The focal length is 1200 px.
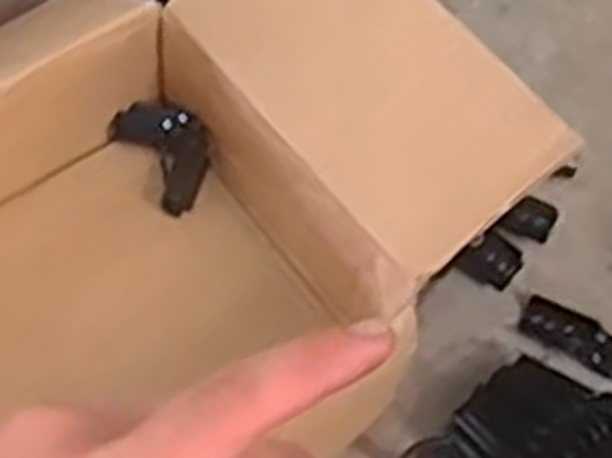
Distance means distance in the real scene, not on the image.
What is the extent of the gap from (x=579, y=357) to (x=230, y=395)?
1.932 feet

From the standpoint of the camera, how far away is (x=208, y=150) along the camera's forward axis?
0.88 m

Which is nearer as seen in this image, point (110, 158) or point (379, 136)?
point (379, 136)

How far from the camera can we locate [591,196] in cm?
93.1

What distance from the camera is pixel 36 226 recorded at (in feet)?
2.83

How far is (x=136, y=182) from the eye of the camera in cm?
88.4

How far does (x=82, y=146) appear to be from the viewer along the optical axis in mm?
884

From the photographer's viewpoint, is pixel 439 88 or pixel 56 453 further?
pixel 439 88

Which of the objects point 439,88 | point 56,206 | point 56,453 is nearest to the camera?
point 56,453

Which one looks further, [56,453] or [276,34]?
[276,34]

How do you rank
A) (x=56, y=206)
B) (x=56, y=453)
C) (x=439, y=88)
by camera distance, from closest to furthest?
(x=56, y=453), (x=439, y=88), (x=56, y=206)

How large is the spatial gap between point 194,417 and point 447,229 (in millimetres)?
439

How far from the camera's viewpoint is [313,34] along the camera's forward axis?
78.3cm

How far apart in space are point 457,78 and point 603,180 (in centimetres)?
23.6

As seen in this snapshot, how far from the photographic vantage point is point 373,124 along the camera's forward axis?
2.504 feet

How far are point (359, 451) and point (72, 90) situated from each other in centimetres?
31.5

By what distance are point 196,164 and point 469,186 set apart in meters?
0.23

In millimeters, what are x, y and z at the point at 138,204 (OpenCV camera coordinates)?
(-123, -18, 877)

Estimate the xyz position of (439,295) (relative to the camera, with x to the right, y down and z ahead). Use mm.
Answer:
(95, 47, 881)

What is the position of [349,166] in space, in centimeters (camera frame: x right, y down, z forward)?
(2.7, -4.0, 76.4)

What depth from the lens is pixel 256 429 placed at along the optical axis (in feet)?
1.05

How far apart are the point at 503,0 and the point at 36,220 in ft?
1.45

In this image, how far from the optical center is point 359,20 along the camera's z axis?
77.3 cm
